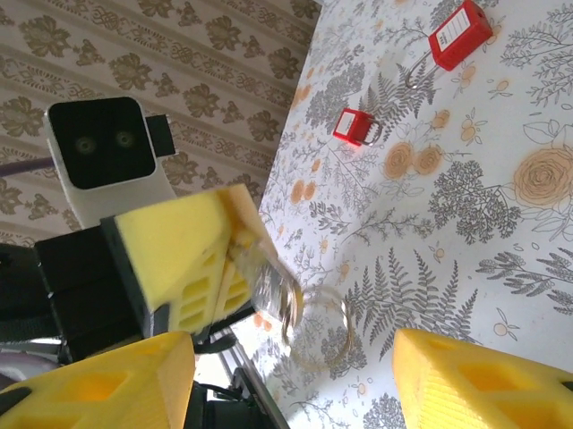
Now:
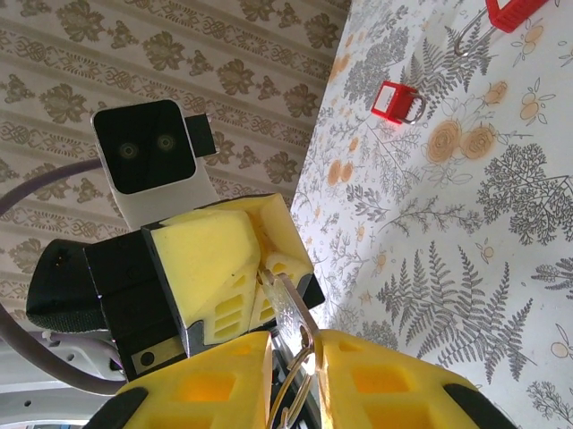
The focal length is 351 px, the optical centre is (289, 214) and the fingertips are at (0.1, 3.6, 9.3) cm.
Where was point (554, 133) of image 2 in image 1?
[488, 151]
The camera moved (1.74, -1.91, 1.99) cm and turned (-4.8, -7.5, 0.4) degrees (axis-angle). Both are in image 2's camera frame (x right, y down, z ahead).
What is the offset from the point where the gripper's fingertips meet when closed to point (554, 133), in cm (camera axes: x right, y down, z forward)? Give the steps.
In image 1: (488, 151)
Lens distortion: small
Without the rotation = (488, 151) rotated by (4.8, 7.5, -0.4) degrees = (558, 111)
Shift in y = 111 − 133 = -22 px
Pixels from centre = 111 − 214 = -103 px
Depth = (focal length × move down − pixels from centre × move ahead) ÷ shift = (351 × (-1.91) − (-103) × 1.99) ÷ (-22) = (-670.41 − (-204.97)) ÷ (-22) = -465.44 ÷ (-22) = 21.2 cm
Right of the camera ≈ 16.3 cm
Down from the camera ≈ -4.9 cm
Offset = (right, down, depth) − fingertips = (16.3, -4.9, 21.2) − (0.1, 3.6, 9.3) = (16.2, -8.5, 11.9) cm
Between the fingers? no
